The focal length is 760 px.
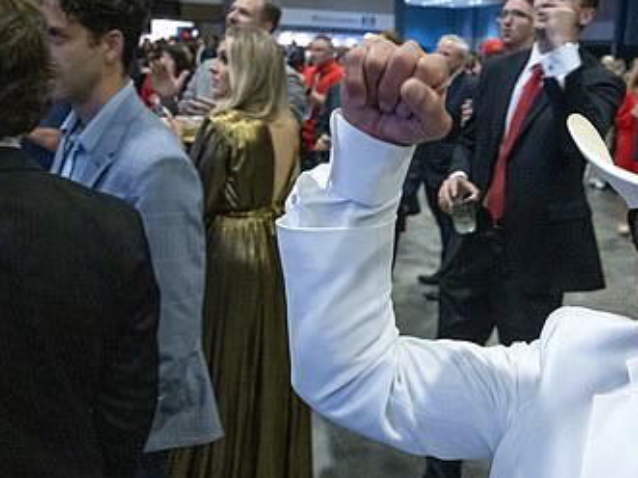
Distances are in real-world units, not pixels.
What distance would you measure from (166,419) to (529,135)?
1534mm

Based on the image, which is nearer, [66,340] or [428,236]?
[66,340]

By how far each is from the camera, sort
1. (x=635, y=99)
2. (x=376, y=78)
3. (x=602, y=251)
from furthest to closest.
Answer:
(x=635, y=99)
(x=602, y=251)
(x=376, y=78)

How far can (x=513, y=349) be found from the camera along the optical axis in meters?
1.14

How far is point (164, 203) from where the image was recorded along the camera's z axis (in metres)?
1.80

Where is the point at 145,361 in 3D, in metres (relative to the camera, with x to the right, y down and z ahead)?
(-0.33, 0.23, 1.53)

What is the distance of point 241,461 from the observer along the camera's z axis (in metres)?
2.66

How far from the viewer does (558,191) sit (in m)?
2.59

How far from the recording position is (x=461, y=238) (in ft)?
9.22

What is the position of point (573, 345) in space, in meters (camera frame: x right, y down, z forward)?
(0.37, 0.16, 1.06)

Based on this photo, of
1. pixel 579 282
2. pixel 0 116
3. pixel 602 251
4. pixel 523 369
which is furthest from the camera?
pixel 602 251

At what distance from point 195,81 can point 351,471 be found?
3.46m

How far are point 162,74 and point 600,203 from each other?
5817 mm

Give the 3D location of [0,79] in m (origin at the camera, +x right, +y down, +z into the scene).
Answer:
(-0.51, -0.26, 1.32)

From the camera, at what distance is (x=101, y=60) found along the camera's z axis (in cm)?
194

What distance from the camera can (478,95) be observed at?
9.36 feet

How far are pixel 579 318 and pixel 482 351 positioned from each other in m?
0.16

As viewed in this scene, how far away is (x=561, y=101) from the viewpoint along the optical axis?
7.66ft

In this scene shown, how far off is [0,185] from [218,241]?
1.30m

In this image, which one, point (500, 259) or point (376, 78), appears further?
point (500, 259)

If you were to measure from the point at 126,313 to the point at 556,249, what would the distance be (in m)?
1.65

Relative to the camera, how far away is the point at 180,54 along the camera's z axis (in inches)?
307

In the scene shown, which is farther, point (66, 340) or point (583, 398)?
point (66, 340)
